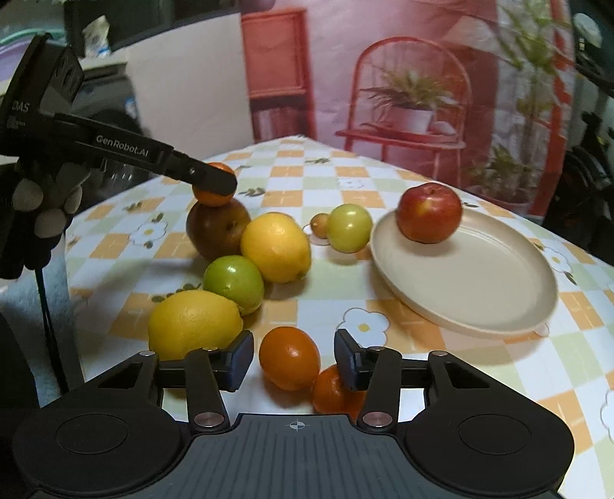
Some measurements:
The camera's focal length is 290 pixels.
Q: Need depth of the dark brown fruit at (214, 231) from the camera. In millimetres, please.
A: The camera is 242mm from the dark brown fruit at (214, 231).
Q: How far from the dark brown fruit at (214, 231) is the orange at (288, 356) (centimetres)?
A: Best guess: 15.0cm.
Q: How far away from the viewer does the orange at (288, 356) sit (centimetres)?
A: 13.0cm, roughly.
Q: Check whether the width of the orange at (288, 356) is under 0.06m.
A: Yes
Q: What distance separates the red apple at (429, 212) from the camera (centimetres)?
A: Looks like 24.2cm.
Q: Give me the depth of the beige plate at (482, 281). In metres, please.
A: Around 0.226m.
